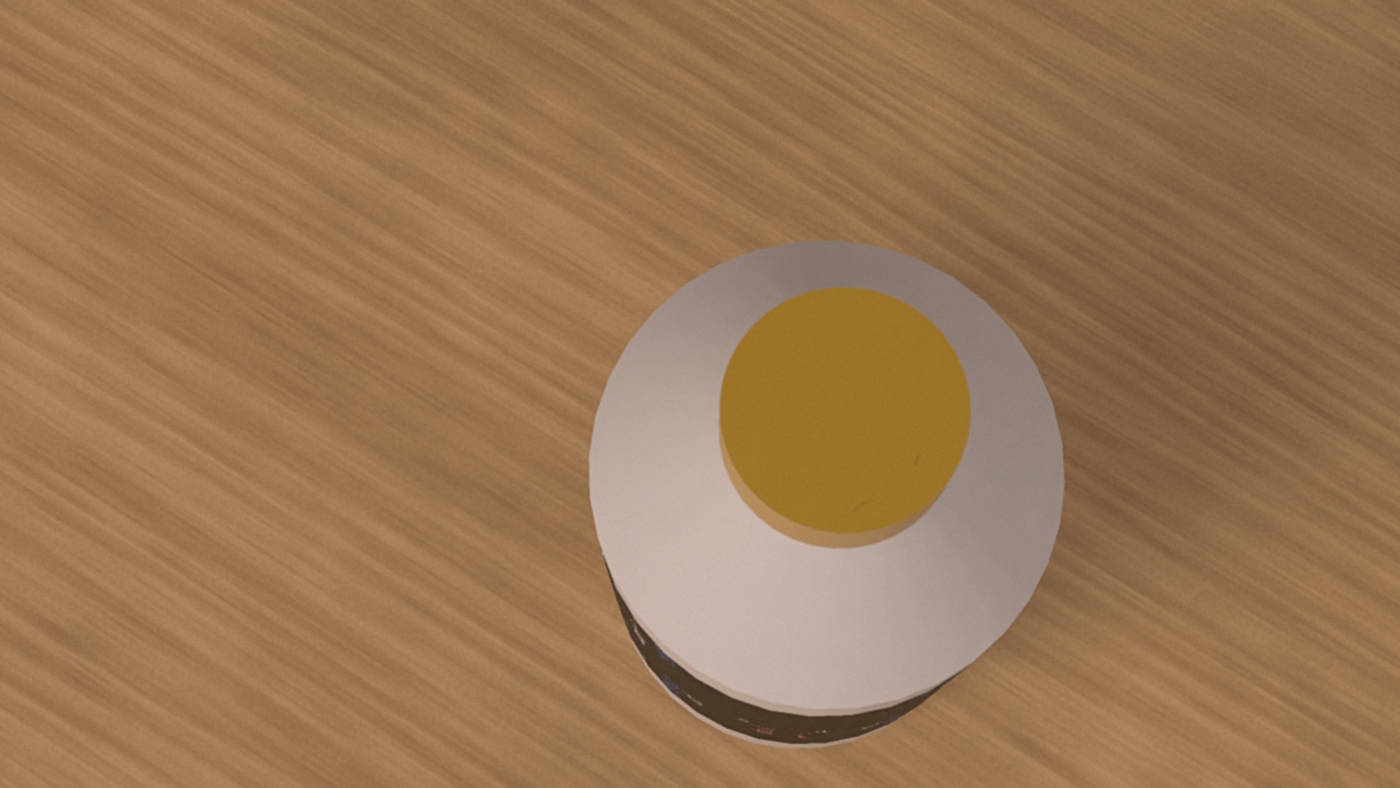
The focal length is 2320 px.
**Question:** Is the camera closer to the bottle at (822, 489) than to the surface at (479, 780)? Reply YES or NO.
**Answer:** YES

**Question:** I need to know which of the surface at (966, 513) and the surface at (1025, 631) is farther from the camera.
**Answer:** the surface at (1025, 631)

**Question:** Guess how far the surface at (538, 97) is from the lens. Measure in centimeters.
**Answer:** 43.0 cm

